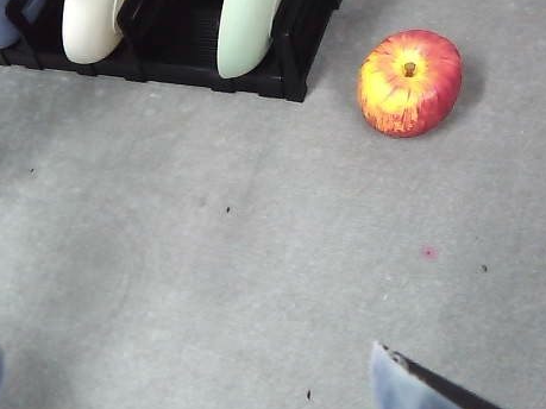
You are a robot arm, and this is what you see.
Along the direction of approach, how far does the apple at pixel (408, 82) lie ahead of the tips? Close to 28 centimeters.
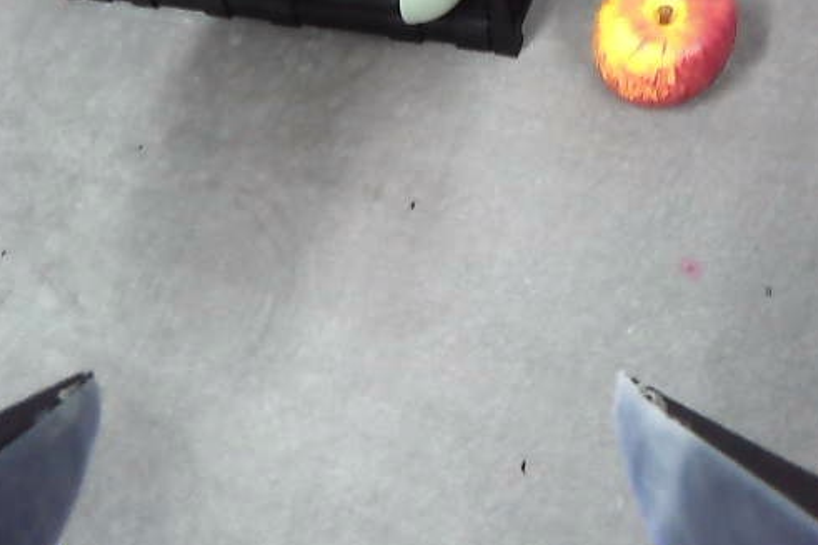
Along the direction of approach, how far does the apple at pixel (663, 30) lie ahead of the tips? Close to 28 centimeters.
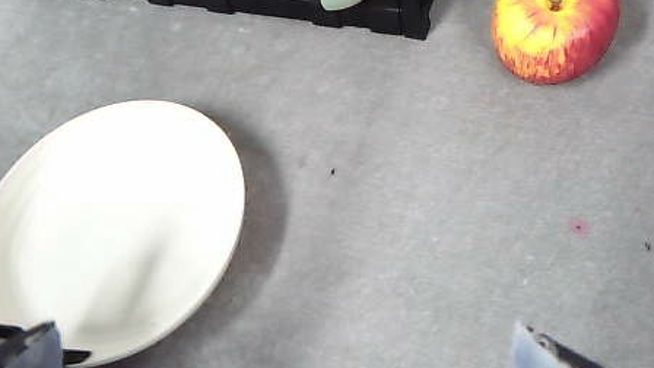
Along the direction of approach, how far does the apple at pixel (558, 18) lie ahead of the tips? Close to 27 centimeters.
